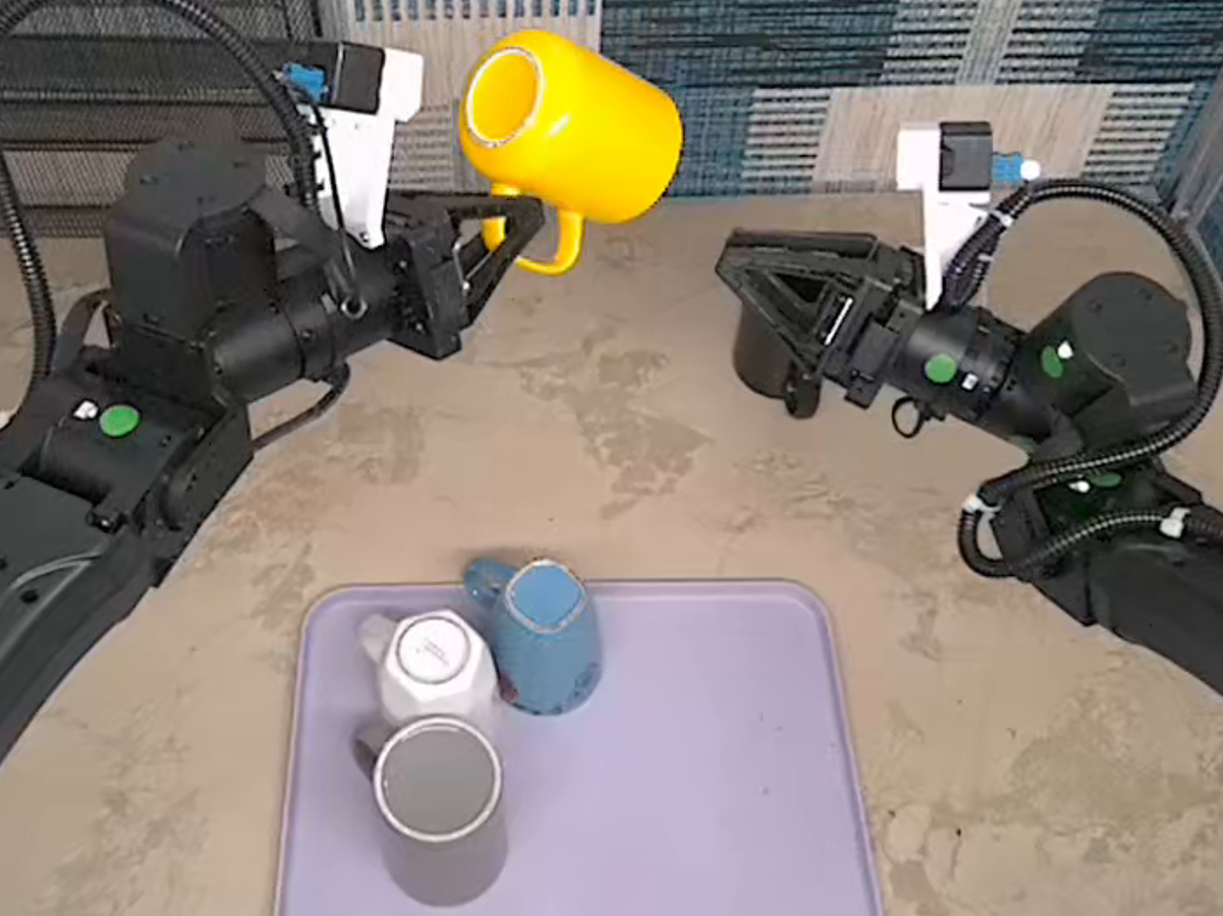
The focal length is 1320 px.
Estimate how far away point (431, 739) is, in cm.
79.8
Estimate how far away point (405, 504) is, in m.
1.040
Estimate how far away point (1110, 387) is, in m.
0.606
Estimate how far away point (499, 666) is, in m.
0.881
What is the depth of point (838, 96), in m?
1.194
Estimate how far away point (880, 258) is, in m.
0.690
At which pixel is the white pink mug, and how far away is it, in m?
(436, 660), 0.832 m
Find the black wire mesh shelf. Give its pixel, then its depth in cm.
(9, 20), 53.9 cm
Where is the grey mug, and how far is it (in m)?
(436, 781), 0.780 m
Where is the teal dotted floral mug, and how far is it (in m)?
(540, 619), 0.853 m
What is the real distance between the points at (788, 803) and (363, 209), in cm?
52.5
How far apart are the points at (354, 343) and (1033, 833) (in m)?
0.586
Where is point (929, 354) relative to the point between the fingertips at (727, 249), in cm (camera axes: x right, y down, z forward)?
9.7, 5.6, -3.9
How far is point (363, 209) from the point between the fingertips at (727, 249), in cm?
21.7
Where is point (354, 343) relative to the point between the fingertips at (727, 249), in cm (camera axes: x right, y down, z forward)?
-19.1, 5.1, -10.4
